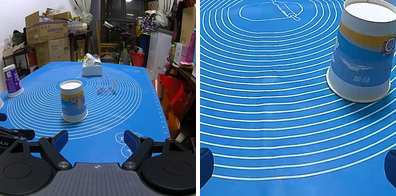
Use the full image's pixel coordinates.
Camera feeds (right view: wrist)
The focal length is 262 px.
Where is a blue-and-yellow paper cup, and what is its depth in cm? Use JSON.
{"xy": [365, 51], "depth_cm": 21.6}
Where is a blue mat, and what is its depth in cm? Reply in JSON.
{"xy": [237, 77], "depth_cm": 27.4}
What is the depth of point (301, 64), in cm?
29.1
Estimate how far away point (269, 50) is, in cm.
30.9
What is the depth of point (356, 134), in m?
0.224
